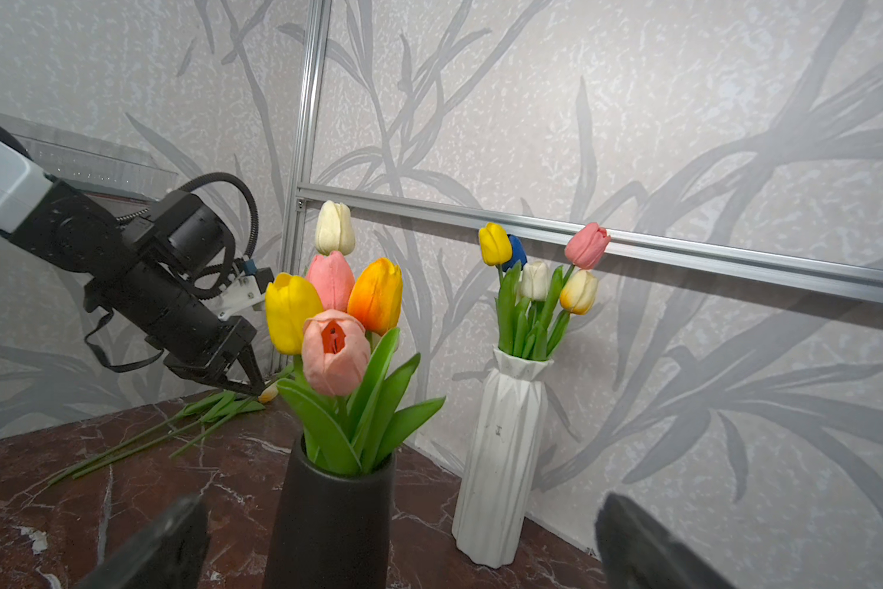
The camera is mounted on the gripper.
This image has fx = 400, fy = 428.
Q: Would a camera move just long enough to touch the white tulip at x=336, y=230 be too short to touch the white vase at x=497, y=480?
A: Yes
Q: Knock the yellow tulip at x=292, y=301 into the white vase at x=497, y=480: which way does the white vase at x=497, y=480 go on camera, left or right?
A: Right
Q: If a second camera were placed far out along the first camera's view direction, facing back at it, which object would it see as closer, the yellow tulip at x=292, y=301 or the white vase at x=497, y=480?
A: The white vase
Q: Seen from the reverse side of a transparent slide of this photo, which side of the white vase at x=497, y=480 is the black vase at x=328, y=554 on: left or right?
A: Right
